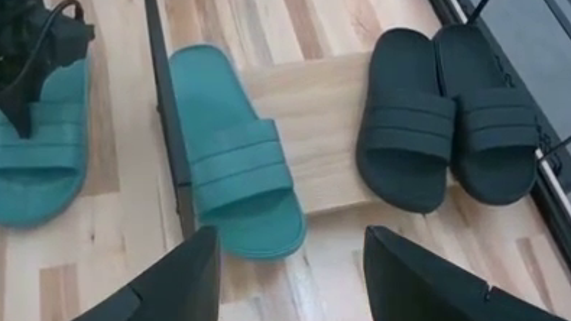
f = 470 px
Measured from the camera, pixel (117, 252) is 49.2 centimetres away.
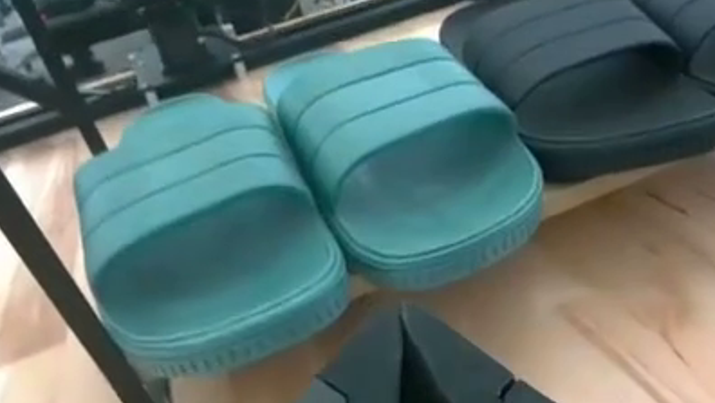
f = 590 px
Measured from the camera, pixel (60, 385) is 30.3 centimetres away.
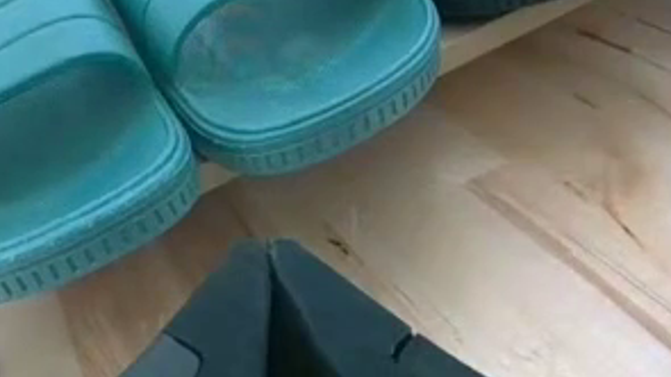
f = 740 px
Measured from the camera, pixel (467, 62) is 32.1 centimetres away.
